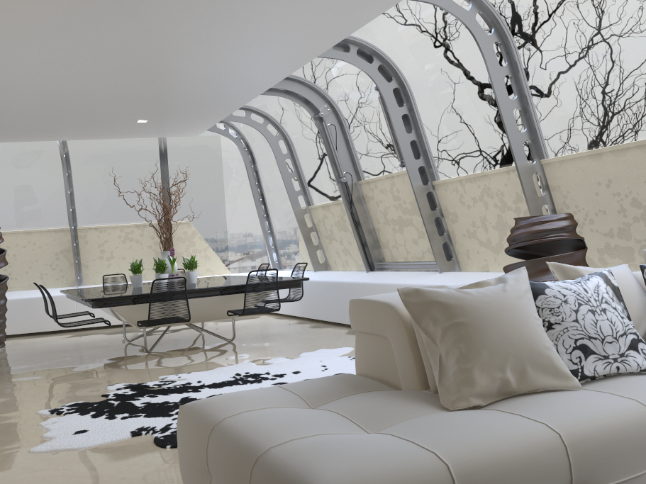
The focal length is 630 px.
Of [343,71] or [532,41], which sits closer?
[532,41]

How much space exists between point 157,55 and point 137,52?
0.63 ft

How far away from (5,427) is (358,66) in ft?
15.2

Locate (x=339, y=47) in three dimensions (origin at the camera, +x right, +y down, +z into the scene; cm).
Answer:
(17, -203, 657)

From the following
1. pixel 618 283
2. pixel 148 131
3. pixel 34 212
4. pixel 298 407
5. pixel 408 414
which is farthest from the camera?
pixel 34 212

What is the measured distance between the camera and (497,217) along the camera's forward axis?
6.25 m

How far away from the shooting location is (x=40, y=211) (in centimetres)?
1032

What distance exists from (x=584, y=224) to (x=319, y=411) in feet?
12.4

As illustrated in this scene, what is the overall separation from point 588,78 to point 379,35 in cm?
222

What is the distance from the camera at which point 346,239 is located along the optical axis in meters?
9.01

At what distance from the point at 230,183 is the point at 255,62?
5148 mm

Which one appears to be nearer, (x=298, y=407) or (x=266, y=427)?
(x=266, y=427)

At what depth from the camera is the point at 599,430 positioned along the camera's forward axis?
212 centimetres

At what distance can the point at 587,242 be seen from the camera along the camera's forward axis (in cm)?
544

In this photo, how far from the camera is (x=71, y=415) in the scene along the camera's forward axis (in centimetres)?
458

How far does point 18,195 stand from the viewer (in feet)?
33.4

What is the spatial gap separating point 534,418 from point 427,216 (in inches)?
191

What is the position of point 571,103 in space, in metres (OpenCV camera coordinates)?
(2.03, -1.13, 5.16)

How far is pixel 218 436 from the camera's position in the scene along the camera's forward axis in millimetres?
2348

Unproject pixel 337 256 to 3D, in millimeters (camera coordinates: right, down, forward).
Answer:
(212, 223, 9433)

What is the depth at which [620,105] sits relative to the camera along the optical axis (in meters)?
4.81

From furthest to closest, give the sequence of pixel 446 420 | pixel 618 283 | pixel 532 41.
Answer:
1. pixel 532 41
2. pixel 618 283
3. pixel 446 420

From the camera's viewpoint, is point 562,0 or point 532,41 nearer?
point 562,0
